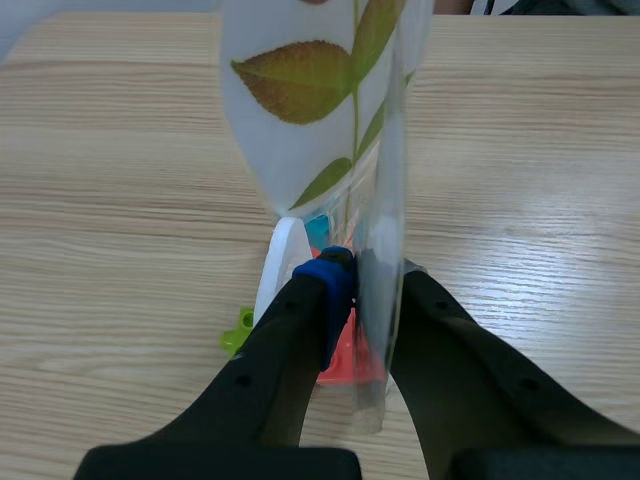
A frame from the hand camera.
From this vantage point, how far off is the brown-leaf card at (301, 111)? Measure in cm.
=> approx. 11.8 centimeters
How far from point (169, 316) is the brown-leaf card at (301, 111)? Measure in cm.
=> approx. 15.4 centimeters
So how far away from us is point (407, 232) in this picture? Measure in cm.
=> approx. 23.9 centimeters
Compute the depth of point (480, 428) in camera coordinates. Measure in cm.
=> approx. 7.3 centimeters
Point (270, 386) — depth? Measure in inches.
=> approx. 2.7 inches
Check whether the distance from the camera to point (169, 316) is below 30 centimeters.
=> yep
